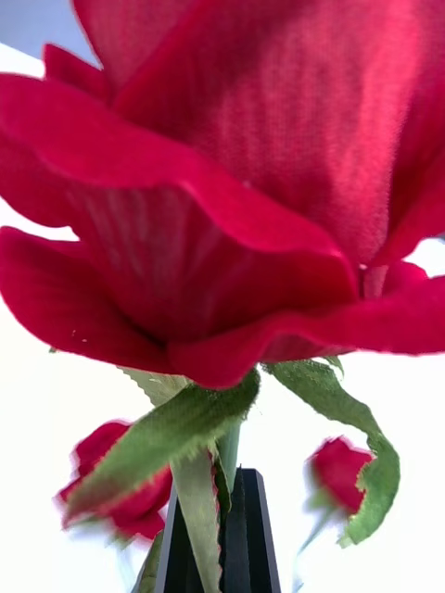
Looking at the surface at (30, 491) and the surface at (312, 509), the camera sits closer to the surface at (30, 491).
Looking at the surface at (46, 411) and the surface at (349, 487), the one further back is the surface at (349, 487).
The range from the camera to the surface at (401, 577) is 16 inches.
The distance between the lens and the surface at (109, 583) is 11 inches.
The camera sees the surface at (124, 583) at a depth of 11 inches.
